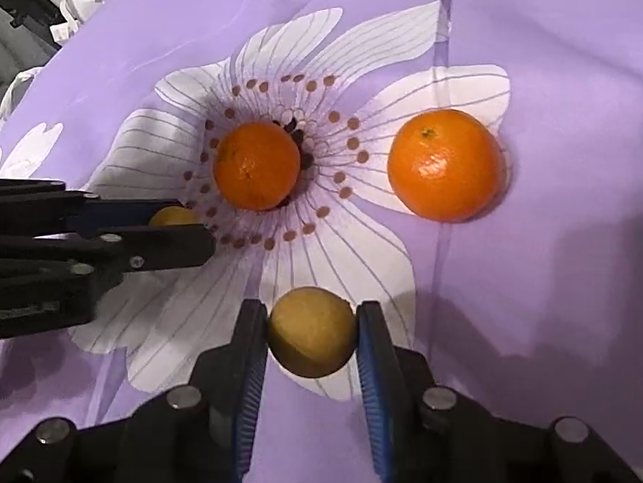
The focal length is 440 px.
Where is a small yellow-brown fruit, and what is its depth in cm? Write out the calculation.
Position in the image: (310, 322)
Endpoints: (312, 287), (312, 377)
Apparent size = 377 - 287 = 90 px
Physical size ≈ 2.4 cm
Distance = focal length * physical size / apparent size = 440 * 2.4 / 90 = 11.7 cm
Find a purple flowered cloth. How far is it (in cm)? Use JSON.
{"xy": [557, 21], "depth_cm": 21.6}
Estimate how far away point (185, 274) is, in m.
0.21
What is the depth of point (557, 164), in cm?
15.9
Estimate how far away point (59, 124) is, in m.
0.36
